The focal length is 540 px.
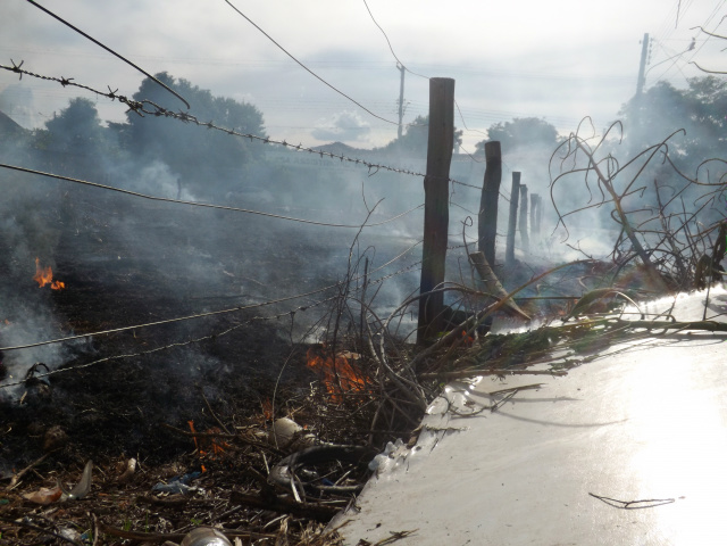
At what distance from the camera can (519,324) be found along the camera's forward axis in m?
4.67

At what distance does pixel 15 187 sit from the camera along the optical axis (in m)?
12.7

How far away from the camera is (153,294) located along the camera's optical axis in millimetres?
8133

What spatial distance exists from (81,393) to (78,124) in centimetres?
4319

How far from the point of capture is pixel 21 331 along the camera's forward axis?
5949mm

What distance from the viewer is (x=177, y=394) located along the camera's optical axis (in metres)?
5.39

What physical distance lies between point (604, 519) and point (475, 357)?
6.37 ft

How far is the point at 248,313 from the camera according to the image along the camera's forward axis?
316 inches

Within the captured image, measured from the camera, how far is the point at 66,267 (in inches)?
347

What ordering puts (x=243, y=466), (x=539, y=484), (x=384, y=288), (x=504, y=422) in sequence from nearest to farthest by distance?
(x=539, y=484)
(x=504, y=422)
(x=243, y=466)
(x=384, y=288)

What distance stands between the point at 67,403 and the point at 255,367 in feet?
6.62

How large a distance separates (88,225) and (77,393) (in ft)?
27.6

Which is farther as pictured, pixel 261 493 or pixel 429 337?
pixel 429 337

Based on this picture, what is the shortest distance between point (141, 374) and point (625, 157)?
40861 mm

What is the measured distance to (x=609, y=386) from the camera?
2752 mm

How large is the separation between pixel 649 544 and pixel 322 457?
181cm

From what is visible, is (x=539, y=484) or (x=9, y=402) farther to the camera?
(x=9, y=402)

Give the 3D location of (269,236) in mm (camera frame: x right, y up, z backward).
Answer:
(-2552, 1005, -14805)

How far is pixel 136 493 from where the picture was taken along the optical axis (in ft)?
12.6

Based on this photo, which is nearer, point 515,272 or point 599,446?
point 599,446

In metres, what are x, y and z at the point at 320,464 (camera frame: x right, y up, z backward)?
(-0.25, -1.11, -3.15)

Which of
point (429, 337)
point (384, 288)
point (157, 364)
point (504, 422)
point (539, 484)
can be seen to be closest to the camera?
point (539, 484)

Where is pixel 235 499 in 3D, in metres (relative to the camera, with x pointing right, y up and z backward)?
(-0.67, -1.18, -2.84)
